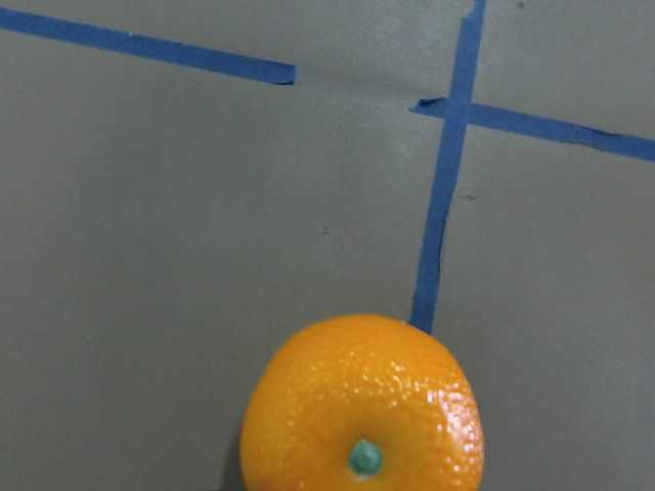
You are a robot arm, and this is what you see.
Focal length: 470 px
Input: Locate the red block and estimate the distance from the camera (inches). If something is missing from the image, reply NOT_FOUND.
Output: NOT_FOUND
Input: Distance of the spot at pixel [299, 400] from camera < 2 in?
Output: No.
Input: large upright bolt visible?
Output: No.
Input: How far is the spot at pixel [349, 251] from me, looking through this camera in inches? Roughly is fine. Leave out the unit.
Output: 8
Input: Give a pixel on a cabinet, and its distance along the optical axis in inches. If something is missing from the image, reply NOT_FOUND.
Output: NOT_FOUND
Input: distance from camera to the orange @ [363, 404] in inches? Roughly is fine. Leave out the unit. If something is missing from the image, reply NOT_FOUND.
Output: 6
